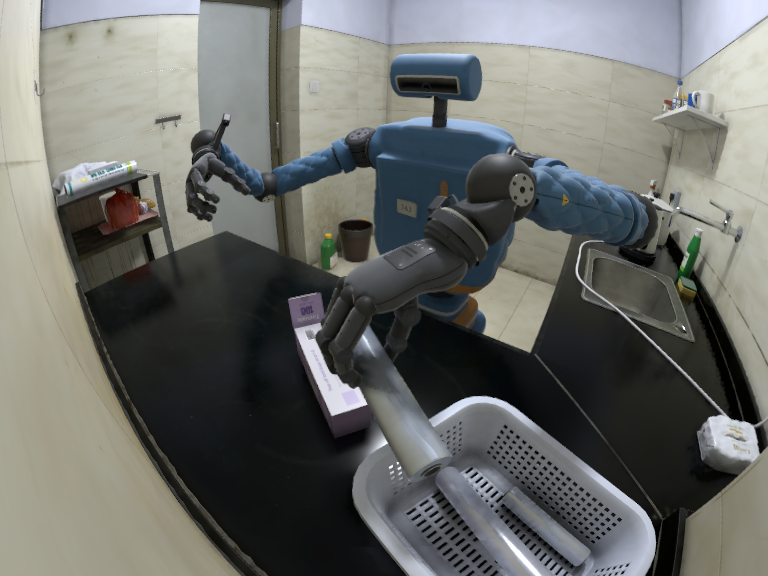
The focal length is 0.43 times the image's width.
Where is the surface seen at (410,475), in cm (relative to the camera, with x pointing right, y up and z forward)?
(2.1, -15.0, 23.4)

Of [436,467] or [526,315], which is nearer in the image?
[436,467]

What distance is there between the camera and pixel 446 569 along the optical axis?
267 mm

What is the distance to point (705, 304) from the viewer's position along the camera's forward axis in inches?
29.03

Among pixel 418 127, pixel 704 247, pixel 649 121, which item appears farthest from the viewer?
pixel 649 121

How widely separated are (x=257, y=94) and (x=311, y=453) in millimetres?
2192

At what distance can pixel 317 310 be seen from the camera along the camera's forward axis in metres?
0.56

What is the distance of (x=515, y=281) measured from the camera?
2.44 m

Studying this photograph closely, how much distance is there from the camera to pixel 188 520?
23.3 centimetres

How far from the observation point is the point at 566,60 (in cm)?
163.6

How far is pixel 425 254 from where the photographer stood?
281mm

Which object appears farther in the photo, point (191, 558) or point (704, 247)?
point (704, 247)

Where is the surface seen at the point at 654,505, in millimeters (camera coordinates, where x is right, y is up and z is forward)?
(389, -313, 285)

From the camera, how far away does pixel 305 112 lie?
1.95 meters

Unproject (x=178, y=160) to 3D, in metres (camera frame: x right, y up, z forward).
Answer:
(-1.060, 0.658, 1.386)

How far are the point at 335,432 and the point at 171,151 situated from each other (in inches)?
64.06

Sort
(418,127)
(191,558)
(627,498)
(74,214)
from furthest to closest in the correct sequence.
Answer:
(74,214), (418,127), (627,498), (191,558)

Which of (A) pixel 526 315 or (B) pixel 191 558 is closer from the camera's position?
(B) pixel 191 558

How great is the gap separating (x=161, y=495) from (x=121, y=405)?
266 millimetres

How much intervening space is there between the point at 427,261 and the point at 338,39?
241.5 cm

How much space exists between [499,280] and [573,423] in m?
2.10

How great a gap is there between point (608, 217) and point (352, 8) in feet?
8.38

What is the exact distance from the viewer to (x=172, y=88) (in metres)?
1.19
